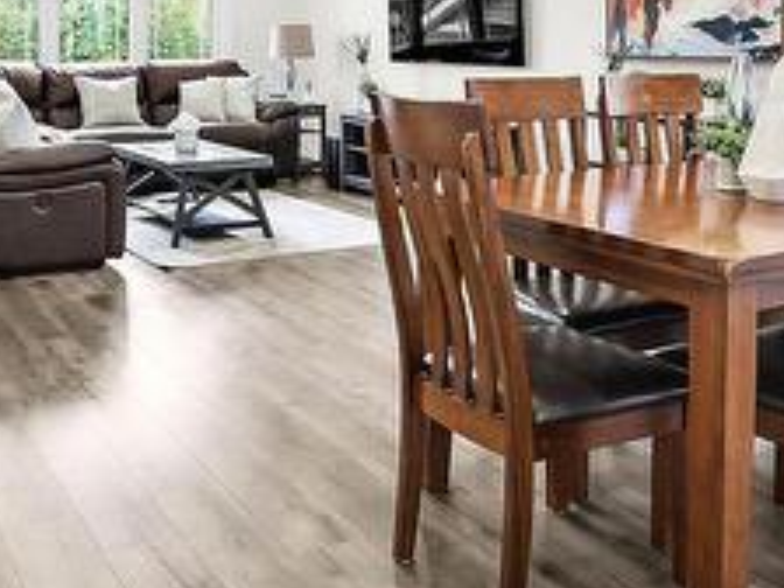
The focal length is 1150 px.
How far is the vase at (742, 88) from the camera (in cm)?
281.1
